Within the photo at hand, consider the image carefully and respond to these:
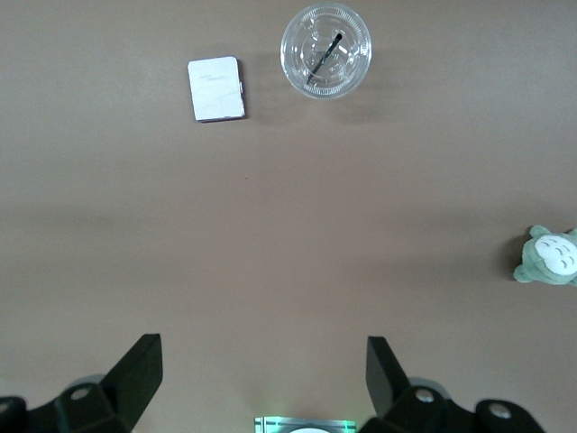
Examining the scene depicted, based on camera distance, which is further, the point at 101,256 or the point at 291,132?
the point at 101,256

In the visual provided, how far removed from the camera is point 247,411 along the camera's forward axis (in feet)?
2.193

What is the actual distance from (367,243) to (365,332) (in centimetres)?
16.5

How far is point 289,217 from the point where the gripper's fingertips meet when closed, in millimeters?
409

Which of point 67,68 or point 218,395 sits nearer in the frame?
point 67,68

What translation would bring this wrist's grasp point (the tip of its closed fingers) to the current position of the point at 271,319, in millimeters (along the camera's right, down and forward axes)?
(-23, 120, 453)

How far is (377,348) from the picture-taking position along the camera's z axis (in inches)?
5.25

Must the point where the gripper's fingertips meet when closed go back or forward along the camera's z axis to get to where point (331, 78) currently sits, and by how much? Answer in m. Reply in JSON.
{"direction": "forward", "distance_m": 0.224}

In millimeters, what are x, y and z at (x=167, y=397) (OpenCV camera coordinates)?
(-240, 349, 672)

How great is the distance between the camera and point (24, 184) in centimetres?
58.4

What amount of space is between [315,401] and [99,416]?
0.636 m

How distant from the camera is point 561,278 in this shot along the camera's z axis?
1.619ft

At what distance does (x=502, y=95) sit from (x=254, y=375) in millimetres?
620

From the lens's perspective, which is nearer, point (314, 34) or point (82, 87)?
point (314, 34)

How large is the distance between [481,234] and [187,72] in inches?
20.59

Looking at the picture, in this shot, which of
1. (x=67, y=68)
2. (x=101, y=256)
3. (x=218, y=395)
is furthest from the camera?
(x=218, y=395)

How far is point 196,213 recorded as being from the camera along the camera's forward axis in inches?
22.71

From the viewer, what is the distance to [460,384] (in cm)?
62.4

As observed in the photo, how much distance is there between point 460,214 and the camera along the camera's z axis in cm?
54.9

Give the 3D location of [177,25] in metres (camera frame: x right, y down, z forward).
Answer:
(-0.167, -0.283, 0.509)

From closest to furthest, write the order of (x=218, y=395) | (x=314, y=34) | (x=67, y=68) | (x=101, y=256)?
(x=314, y=34)
(x=67, y=68)
(x=101, y=256)
(x=218, y=395)

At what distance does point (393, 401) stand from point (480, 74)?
52.6cm

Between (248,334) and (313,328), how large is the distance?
0.385 feet

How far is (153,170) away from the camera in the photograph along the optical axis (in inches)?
22.21

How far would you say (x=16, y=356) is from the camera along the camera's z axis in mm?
671

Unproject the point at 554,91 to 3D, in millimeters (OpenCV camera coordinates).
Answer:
(379, -182, 497)

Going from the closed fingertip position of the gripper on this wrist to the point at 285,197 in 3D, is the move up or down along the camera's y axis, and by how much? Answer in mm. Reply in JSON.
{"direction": "up", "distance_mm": 93}
